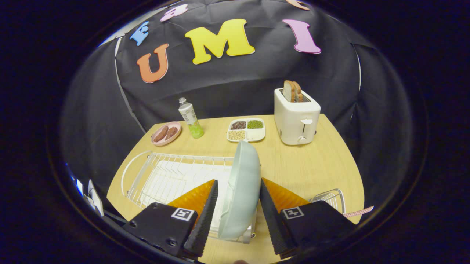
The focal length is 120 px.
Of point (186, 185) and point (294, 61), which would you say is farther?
point (294, 61)

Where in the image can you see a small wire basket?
[330, 197]

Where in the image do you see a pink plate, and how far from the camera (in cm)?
(165,133), 60.6 cm

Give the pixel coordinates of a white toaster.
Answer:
[297,119]

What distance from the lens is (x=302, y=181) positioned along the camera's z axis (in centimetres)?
29.0

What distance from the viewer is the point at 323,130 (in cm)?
47.6

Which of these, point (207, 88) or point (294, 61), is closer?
point (294, 61)

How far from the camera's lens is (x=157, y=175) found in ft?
1.193

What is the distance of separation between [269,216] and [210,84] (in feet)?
2.268

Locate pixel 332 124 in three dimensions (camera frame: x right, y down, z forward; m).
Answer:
(0.705, -0.092, 0.669)

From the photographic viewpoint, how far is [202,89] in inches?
24.61

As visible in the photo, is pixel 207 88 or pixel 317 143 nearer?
pixel 317 143

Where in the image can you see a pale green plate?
[243, 190]

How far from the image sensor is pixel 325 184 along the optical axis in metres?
0.252

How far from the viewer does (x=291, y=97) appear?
382 mm

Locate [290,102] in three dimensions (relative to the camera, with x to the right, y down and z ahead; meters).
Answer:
(0.192, -0.140, 0.391)

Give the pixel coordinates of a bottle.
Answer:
[190,119]

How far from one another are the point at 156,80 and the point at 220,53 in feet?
1.560

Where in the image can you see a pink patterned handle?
(361,211)

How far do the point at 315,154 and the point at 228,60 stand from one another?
0.644 metres

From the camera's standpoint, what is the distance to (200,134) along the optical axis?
21.63 inches

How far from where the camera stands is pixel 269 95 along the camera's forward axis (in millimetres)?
611

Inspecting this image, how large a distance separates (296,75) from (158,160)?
2.753 ft
